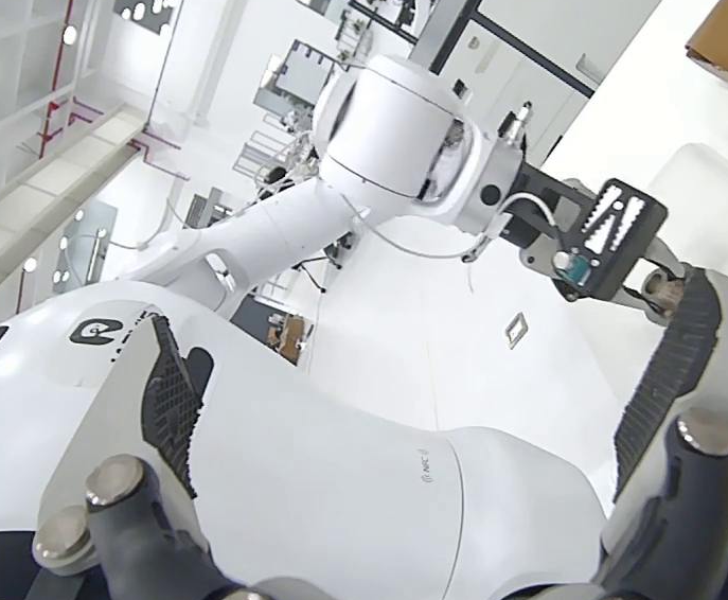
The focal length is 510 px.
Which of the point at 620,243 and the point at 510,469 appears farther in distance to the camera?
the point at 510,469

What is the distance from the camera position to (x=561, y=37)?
91.8 centimetres

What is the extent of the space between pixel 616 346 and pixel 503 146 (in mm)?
332

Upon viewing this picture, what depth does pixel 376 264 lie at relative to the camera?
13.270ft

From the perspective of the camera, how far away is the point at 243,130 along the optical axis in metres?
5.633

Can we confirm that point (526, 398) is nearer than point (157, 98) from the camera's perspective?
Yes

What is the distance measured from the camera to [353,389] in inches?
131.36

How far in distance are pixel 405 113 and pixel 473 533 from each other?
35.9 cm

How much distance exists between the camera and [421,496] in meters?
0.459

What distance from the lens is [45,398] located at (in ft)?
1.200

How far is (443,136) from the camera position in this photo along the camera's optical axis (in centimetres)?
35.8

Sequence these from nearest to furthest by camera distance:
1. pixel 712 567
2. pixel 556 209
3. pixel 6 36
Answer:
pixel 712 567, pixel 556 209, pixel 6 36

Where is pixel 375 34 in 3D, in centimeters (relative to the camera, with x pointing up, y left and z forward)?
(223.8, -5.0, 427.0)

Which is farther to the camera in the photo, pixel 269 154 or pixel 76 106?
pixel 76 106

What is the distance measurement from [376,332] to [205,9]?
12.253 feet

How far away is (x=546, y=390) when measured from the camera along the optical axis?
5.085ft

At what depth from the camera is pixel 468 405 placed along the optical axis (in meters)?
2.010

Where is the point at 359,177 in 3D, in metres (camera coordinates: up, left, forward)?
(0.088, 0.007, 0.373)

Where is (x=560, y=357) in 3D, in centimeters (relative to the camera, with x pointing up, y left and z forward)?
(-18.8, -59.4, 153.3)

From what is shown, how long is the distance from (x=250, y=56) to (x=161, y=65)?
3.032 ft

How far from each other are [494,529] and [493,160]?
0.326 m

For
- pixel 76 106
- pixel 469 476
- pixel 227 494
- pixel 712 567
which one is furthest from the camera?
pixel 76 106

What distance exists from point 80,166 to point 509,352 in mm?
5163
